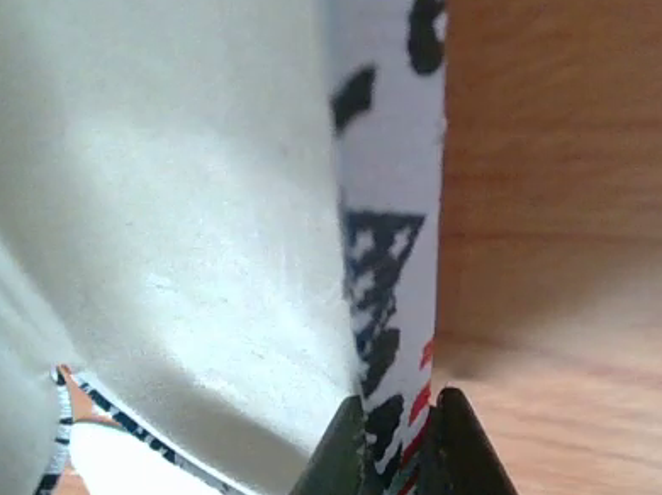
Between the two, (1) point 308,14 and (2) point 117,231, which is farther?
(2) point 117,231

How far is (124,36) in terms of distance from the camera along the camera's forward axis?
7.8cm

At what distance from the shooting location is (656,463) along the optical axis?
3.94 inches

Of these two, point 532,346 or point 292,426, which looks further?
point 292,426

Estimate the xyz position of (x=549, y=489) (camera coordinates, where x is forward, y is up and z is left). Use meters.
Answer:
(0.113, -0.041, -0.037)

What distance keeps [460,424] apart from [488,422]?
2.9cm

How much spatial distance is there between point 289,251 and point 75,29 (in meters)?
0.038

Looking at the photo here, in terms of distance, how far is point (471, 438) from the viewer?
0.077 metres

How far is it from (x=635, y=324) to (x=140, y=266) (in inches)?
2.84

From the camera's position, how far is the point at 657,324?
0.082 metres

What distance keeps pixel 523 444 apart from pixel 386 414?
0.039 metres

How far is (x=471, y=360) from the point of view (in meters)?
0.098

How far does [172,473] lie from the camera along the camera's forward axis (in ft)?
0.473

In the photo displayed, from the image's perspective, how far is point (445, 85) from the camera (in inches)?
2.77

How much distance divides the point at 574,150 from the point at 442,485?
0.038m

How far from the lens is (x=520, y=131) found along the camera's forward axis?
71 millimetres

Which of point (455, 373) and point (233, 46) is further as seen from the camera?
point (455, 373)

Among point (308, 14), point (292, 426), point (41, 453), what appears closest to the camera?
point (308, 14)

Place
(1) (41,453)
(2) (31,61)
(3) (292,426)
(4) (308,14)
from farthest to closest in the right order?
(1) (41,453) → (3) (292,426) → (2) (31,61) → (4) (308,14)

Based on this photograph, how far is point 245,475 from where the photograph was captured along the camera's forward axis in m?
0.134

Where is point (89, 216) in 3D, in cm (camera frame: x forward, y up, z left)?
(10.2, 0.5, 3.6)

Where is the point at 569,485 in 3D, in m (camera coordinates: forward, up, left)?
(0.110, -0.040, -0.040)
